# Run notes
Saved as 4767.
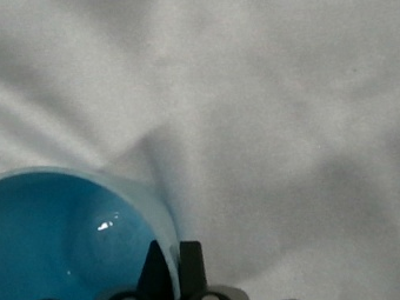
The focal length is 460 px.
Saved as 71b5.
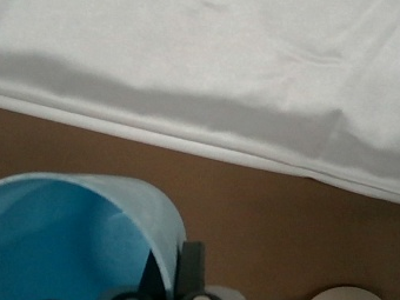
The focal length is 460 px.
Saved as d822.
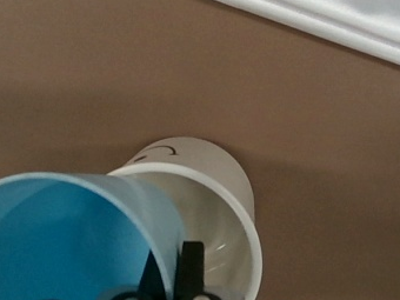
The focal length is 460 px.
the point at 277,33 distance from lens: 26.5 cm
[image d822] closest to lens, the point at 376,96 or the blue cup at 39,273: the blue cup at 39,273
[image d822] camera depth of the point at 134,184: 16.8 cm
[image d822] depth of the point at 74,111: 29.1 cm
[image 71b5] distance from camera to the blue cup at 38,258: 18.8 cm
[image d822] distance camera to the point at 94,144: 29.4 cm
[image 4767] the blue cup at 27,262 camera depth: 18.5 cm
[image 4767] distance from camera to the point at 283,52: 20.6 cm
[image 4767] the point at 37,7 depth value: 20.9 cm
